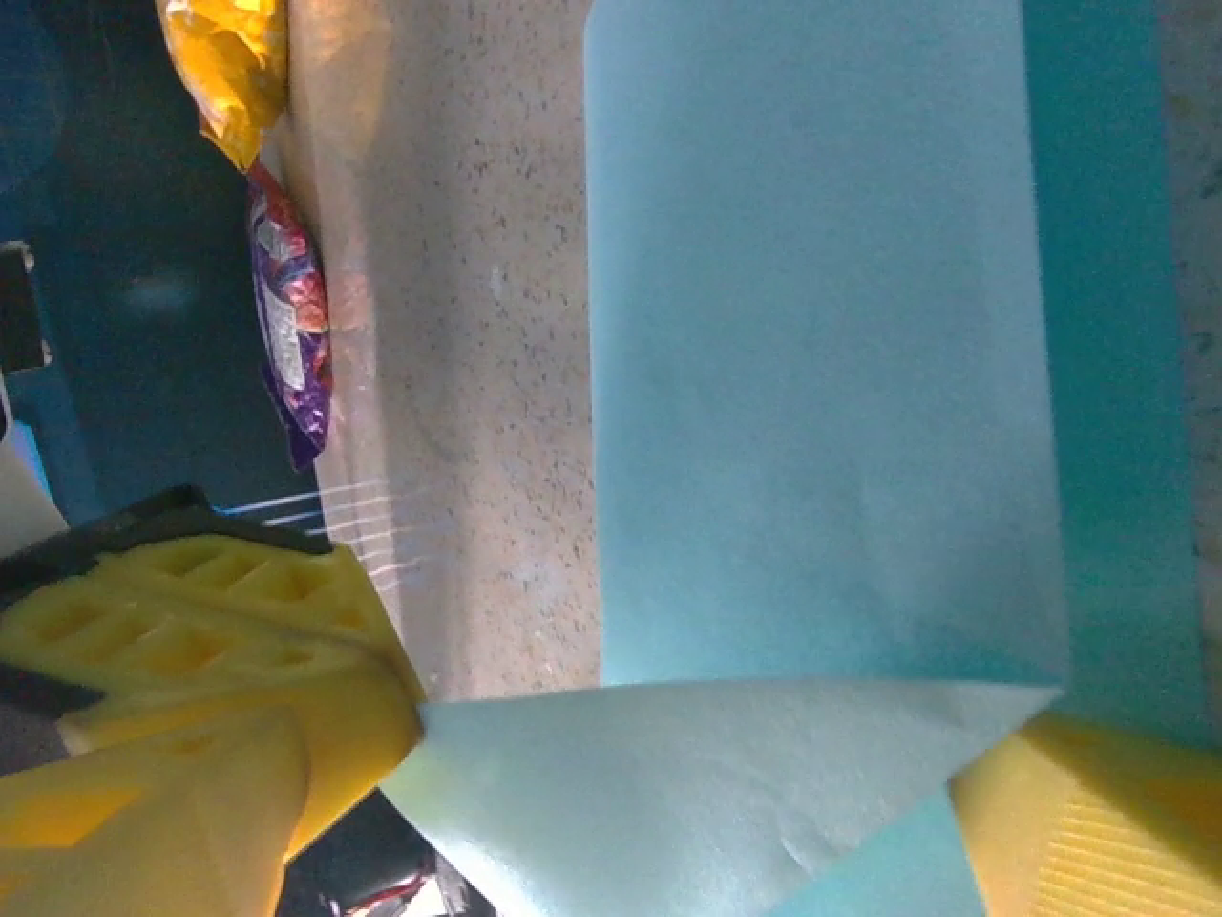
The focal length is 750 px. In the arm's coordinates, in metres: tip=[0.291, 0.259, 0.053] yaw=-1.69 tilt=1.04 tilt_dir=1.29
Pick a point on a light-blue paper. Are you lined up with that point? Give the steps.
Light-blue paper: pixel (833, 558)
Where the gripper would land if lowered straight down: (646, 735)
Offset right in the picture ≈ -0.003 m
Offset up in the picture ≈ 0.015 m
Picture right, in the arm's axes = (cos(yaw), sin(yaw)) = (cos(-1.69), sin(-1.69)) = (-0.119, -0.993)
Picture up, in the arm's axes = (-sin(yaw), cos(yaw)) = (0.993, -0.119)
Move = offset right × picture right + offset up × picture up = -0.003 × (-0.119, -0.993) + 0.015 × (0.993, -0.119) = (0.015, 0.001) m
Goal = tip + move = (0.291, 0.259) + (0.015, 0.001) = (0.306, 0.260) m
Distance to move = √(0.015² + 0.001²) = 0.015 m
Lined up (within 0.02 m)? 0.015 < 0.02, so yes
